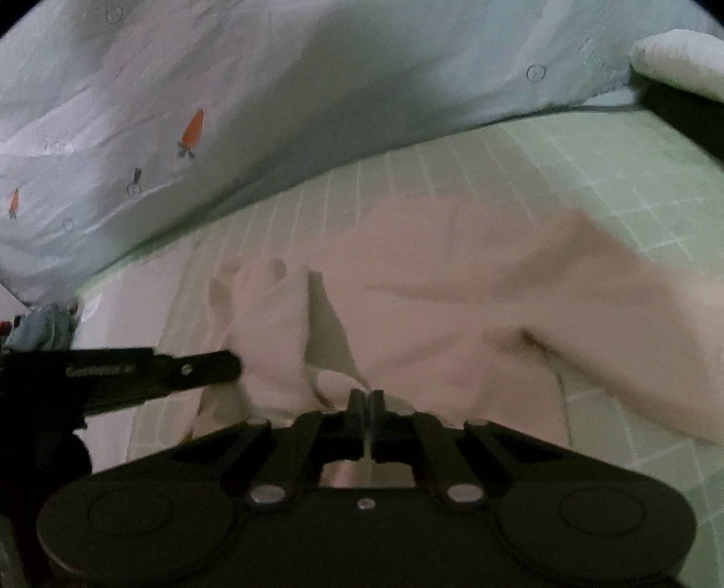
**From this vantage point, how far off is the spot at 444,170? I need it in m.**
I'd estimate 0.332 m.

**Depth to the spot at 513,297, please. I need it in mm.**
Somewhere near 211 mm.

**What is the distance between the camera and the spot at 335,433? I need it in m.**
Its depth is about 0.085 m.

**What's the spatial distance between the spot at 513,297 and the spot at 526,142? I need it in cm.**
Just about 22.2 cm.

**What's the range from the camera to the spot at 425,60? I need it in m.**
It's 0.297 m away.

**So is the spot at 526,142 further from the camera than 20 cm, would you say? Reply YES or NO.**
YES

